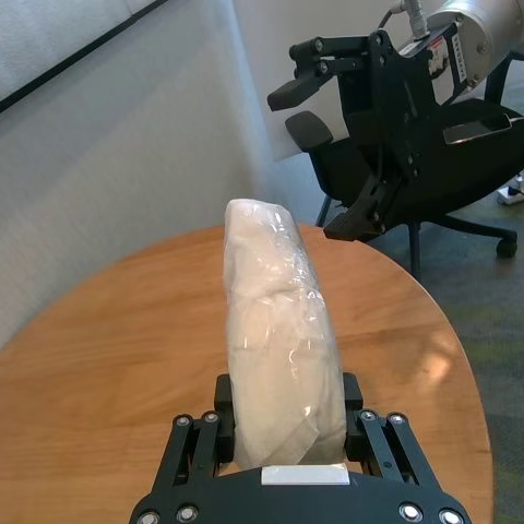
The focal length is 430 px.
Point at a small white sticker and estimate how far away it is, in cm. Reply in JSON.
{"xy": [273, 475], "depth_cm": 11.2}
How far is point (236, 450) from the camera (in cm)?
13.9
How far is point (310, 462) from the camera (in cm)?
13.7
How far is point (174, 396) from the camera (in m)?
0.432
